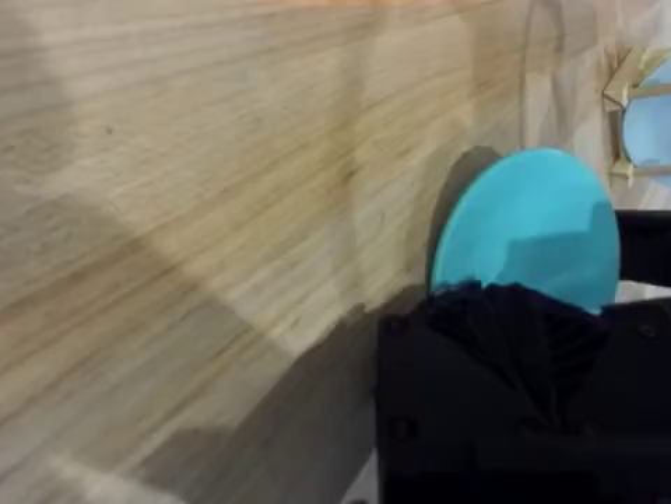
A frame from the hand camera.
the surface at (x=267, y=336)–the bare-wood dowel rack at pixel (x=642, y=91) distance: 15.0 in
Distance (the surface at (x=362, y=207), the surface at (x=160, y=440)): 3.5 in
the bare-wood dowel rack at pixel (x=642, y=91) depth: 14.9 in
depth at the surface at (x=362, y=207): 6.4 in
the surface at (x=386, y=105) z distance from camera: 6.8 in
